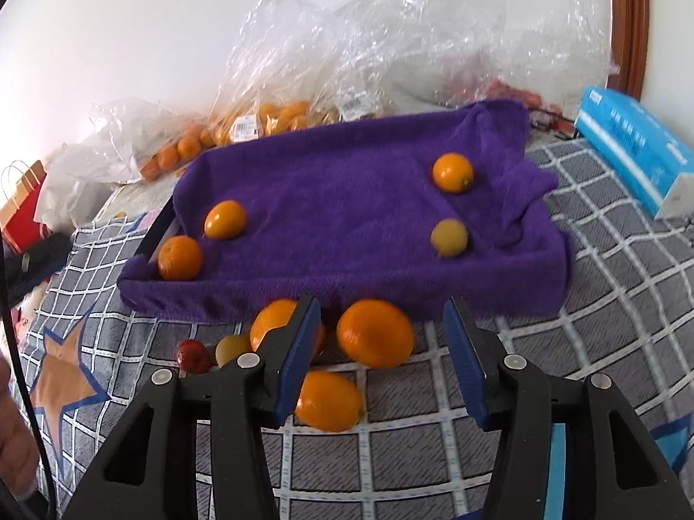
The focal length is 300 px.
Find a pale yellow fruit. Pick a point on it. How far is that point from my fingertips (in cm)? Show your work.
Where the fingertips would meet: pixel (384, 309), depth ≈ 12.9 cm
Pale yellow fruit: pixel (448, 237), depth ≈ 19.2 cm
Forward = object depth − fingertip depth = 19.2 − 12.9 = 6.3 cm
Right of the fingertips ≈ 4.2 cm
Down from the fingertips ≈ -2.9 cm
Total distance = √(forward² + right² + down²) = √(6.3² + 4.2² + (-2.9)²) = 8.1 cm
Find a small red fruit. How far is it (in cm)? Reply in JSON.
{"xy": [193, 355], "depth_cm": 15.2}
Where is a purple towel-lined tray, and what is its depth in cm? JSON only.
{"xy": [347, 206], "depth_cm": 25.3}
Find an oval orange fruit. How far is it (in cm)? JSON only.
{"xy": [225, 219], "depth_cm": 22.9}
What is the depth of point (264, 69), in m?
0.353
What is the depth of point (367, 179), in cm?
27.7
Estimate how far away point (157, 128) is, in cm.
34.1
